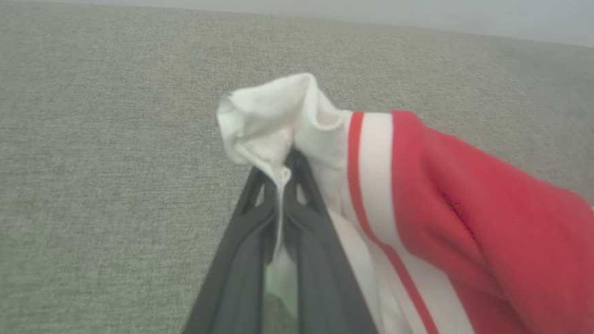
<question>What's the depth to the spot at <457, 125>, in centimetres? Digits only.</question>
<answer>23.6</answer>
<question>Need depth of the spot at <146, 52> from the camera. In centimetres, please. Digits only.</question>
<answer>24.5</answer>
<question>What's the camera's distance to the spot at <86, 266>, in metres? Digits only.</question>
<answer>0.139</answer>
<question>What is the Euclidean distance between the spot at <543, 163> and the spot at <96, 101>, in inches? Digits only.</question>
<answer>11.5</answer>
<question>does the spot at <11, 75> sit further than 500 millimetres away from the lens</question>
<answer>no</answer>
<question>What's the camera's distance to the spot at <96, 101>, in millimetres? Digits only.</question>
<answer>201</answer>
